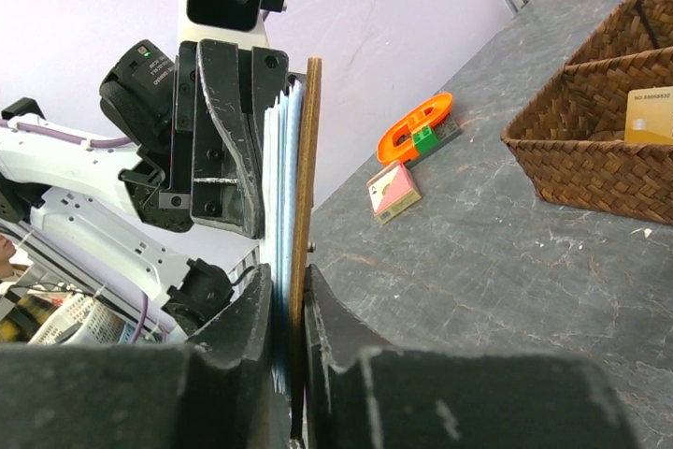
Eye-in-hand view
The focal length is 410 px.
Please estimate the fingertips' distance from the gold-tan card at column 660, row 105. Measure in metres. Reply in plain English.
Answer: The gap between the jaw tips and the gold-tan card at column 660, row 105 is about 0.348 metres.
